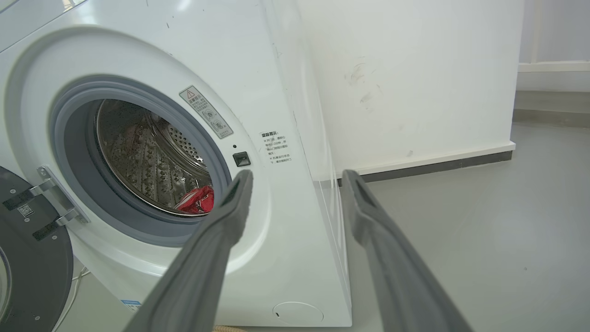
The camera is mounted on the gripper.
Could you check which is nearer to the camera, the point at <105, 257> or the point at <427, 226>? Tell me briefly. The point at <105, 257>, by the look of it.
How far from the point at <288, 320> is the point at <427, 226>? Roughly is fine. Tell me briefly. About 20 inches, straight-line.
6 inches: is the point at <85, 88> farther than that from the camera? (yes/no) yes
Checking: how far is the point at <288, 320> from my camera right now? Roughly is fine. Tell me briefly. It's roughly 21 inches from the lens.
Estimate the distance between the camera and the point at <120, 315>. Roughly is fine. Tell me briefly. About 30 inches from the camera.
The point at <60, 178> is how far from the point at <120, 315>? Roughly is fine. Tell me briefly. I'd say 24 inches.
Camera-to-point at <60, 178> range? Roughly is fine. Tell me briefly. It's about 17 inches away.
